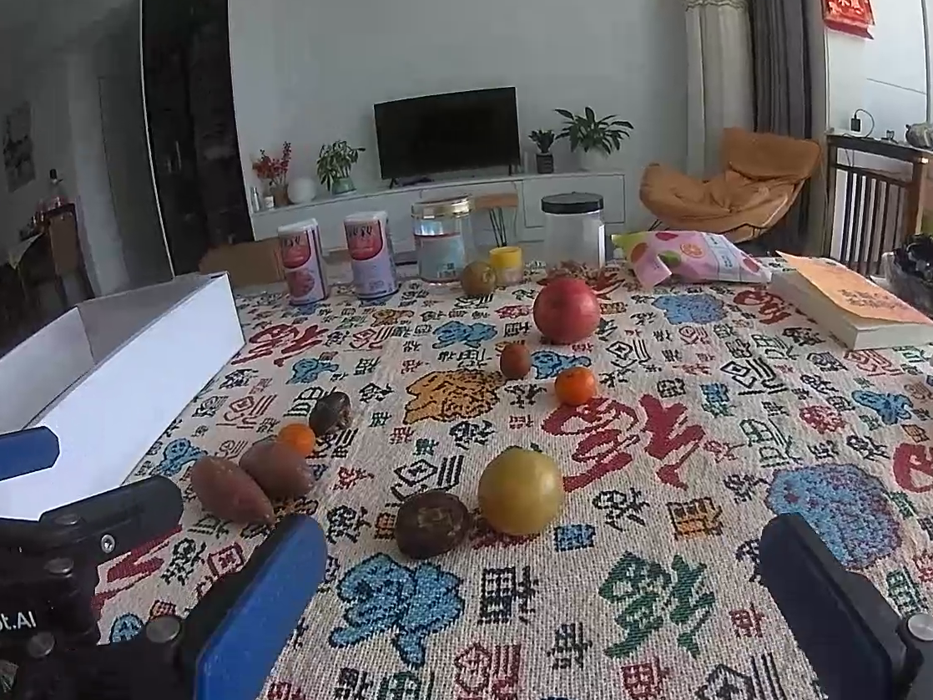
Give me the range from the camera to the white box at x=107, y=376. Tell me briefly. The depth is 33.0 centimetres.
Give me the range from the camera to the dark brown fruit at x=431, y=519. Tell me briefly. The depth is 28.2 centimetres.
Give me the range from the camera to the small orange at x=575, y=387. Tell me briefly. The depth is 41.8 centimetres.
